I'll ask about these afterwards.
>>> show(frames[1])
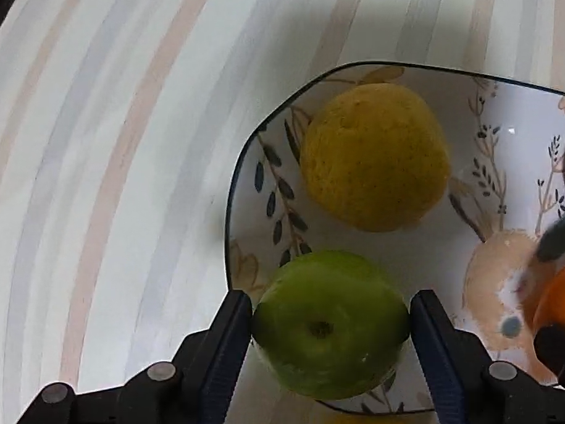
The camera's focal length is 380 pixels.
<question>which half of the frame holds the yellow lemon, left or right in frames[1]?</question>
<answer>right</answer>
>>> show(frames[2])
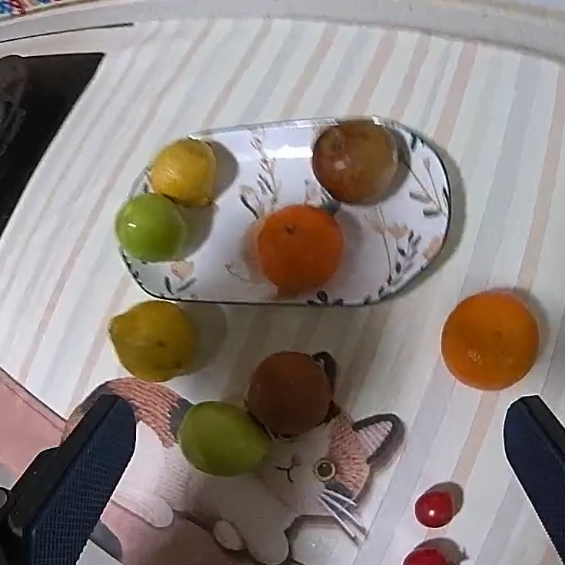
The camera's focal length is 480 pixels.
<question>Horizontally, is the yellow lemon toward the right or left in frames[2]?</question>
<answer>left</answer>
